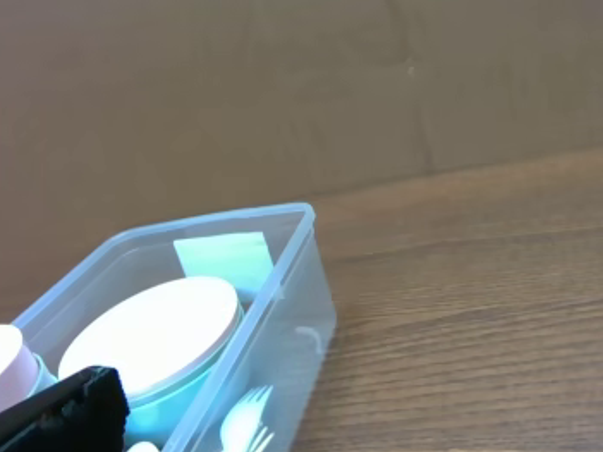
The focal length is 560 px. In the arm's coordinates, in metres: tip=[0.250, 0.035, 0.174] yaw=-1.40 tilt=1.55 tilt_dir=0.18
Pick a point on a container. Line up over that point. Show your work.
Container: pixel (274, 353)
Going straight down, the gripper lands: below the image
Gap right in the image: about -0.101 m
Gap up in the image: about 0.182 m
Image right, in the arm's axes = (cos(yaw), sin(yaw)) = (cos(-1.40), sin(-1.40)) = (0.170, -0.985)
Image up, in the arm's axes = (-sin(yaw), cos(yaw)) = (0.985, 0.170)
Move = gap right * image right + gap up * image up = -0.101 * (0.170, -0.985) + 0.182 * (0.985, 0.170) = (0.162, 0.130) m
Target = tip + move = (0.250, 0.035) + (0.162, 0.130) = (0.412, 0.165) m
Length of the move = sqrt(0.162^2 + 0.130^2) = 0.208 m
Already lined up (within 0.02 m)? 0.208 >= 0.02, so no
